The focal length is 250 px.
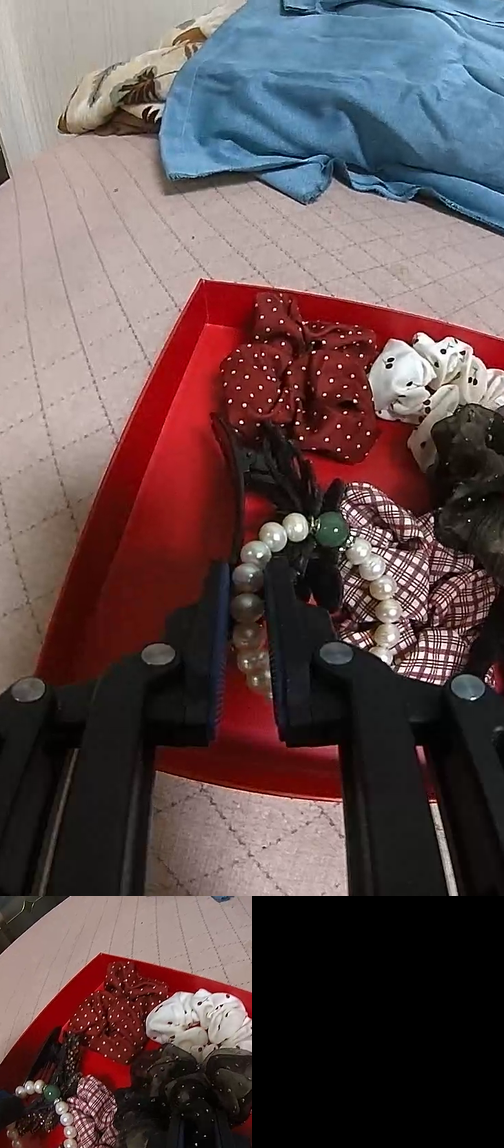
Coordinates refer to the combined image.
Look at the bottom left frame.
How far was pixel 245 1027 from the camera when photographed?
0.16 metres

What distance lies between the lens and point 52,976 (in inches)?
13.82

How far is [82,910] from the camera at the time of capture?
1.613 ft

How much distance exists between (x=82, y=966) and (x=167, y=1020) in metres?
0.20

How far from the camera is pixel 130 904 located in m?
0.42

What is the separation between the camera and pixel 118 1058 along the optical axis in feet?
0.63

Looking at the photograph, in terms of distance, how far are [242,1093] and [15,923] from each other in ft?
3.30

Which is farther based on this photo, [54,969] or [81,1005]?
[54,969]

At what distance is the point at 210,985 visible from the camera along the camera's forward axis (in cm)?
18.9

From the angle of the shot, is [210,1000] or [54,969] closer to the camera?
[210,1000]

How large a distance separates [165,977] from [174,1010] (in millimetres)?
49

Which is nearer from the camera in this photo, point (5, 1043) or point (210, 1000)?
point (210, 1000)

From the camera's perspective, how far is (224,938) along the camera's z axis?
27.4 centimetres

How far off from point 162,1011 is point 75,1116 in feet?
0.33

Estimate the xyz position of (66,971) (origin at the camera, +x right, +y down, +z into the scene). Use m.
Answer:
(-0.088, -0.072, 0.342)

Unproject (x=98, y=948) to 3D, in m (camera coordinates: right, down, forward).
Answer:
(-0.045, -0.109, 0.352)

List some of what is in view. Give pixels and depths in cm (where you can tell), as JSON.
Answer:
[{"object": "pearl bracelet", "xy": [67, 1126]}, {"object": "dark sheer scrunchie", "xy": [218, 1083], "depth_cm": 11.3}]

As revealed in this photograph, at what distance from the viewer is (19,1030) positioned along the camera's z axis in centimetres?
29.8
